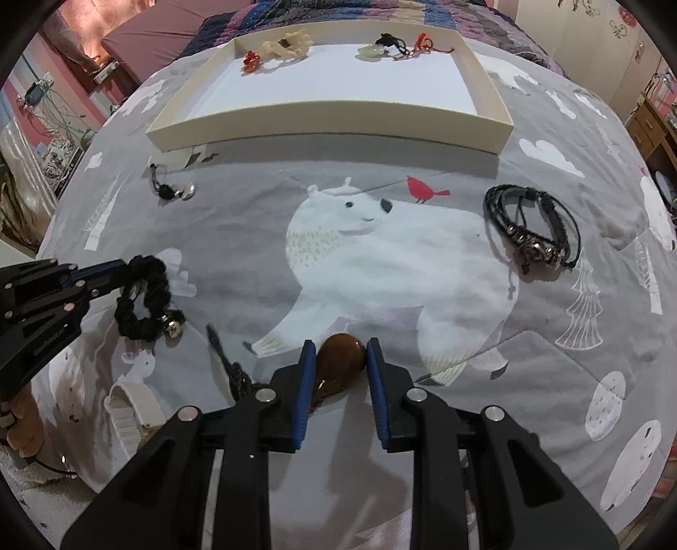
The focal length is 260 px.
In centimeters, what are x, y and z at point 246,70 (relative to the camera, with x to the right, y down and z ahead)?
(-11.8, -26.4, 23.8)

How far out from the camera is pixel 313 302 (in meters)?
0.143

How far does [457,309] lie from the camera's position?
5.26 inches

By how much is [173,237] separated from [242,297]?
0.084 m

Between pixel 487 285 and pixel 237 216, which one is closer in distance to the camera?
pixel 487 285

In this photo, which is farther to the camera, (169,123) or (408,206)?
(169,123)

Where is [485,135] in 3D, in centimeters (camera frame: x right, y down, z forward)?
(10.9, -10.6, 15.0)

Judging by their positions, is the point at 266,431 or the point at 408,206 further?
the point at 408,206

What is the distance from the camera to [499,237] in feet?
0.473

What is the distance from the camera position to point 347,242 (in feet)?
0.499

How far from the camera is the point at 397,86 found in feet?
0.656

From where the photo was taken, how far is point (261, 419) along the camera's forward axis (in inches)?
2.58

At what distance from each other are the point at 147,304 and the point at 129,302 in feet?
0.111

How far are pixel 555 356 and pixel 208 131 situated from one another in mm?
315

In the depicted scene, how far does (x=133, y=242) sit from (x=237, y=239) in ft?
0.373

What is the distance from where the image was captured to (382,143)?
175 mm

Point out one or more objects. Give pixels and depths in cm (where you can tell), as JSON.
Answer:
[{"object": "black leather bracelet", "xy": [533, 228]}, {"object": "brown teardrop stone", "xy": [338, 364], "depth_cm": 12.0}, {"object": "cream tray", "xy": [329, 118], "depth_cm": 16.6}]

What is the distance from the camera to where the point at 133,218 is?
184 millimetres
